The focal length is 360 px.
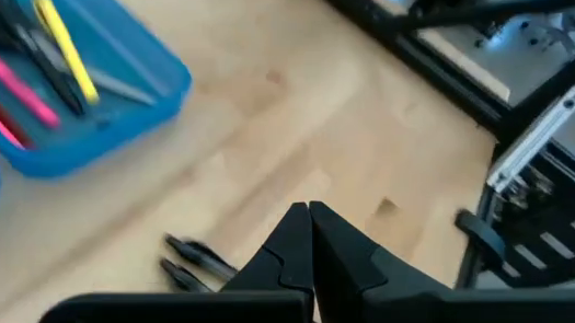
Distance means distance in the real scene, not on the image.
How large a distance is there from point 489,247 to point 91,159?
1.263 ft

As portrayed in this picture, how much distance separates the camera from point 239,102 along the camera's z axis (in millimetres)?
350

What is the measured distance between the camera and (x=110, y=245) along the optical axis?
225 millimetres

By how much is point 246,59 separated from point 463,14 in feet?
0.915

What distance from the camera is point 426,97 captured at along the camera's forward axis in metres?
0.519

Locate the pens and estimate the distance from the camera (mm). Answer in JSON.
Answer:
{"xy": [195, 261], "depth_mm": 242}

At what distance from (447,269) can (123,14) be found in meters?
0.375

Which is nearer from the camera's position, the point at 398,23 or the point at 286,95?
the point at 286,95

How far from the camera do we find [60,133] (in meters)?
0.249

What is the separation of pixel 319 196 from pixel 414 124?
0.210 metres

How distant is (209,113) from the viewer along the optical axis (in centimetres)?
32.4

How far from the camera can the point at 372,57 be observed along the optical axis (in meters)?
0.522

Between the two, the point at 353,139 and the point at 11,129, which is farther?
the point at 353,139

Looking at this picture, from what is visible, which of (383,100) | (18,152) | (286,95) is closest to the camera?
(18,152)

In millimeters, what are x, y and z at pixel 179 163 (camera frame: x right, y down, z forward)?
(-87, 2, 281)

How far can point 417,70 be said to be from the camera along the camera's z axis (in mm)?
537

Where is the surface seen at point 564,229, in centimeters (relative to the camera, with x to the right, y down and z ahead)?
(40.1, 9.8, 53.1)

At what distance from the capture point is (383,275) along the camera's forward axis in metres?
0.064
